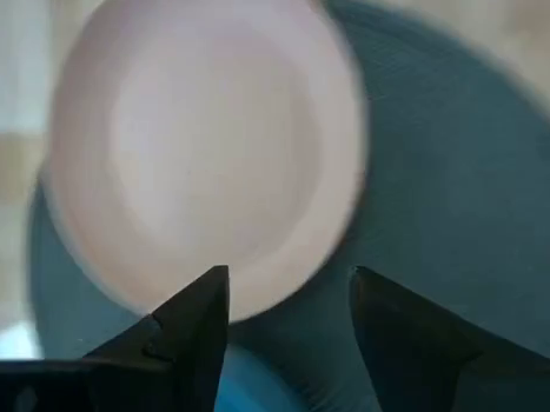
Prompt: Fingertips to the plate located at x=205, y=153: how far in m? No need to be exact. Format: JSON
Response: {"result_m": 0.14}

